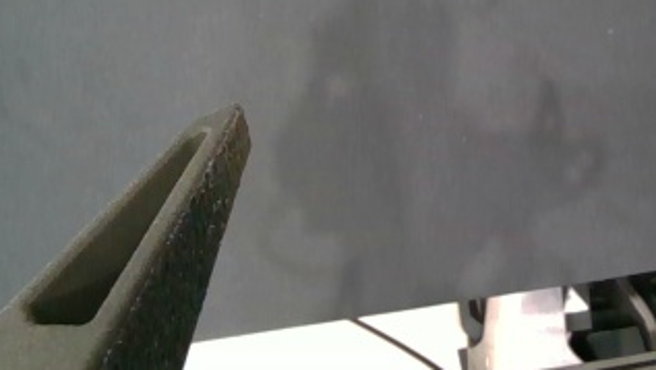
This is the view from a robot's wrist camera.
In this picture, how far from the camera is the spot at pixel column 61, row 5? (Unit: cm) The estimated depth of the spot at pixel column 61, row 5 from the camera is 30.6 cm.
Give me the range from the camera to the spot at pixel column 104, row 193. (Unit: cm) The camera is separated from the spot at pixel column 104, row 193 by 32.8 cm.
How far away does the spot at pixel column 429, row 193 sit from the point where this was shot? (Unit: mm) The camera is separated from the spot at pixel column 429, row 193 by 315 mm.
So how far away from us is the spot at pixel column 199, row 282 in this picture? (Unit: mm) From the lens, the spot at pixel column 199, row 282 is about 109 mm away.
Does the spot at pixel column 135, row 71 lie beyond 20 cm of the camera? Yes.
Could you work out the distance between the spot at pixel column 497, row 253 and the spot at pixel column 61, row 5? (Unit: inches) The Euclidean distance from the spot at pixel column 497, row 253 to the spot at pixel column 61, row 5 measures 8.8 in.
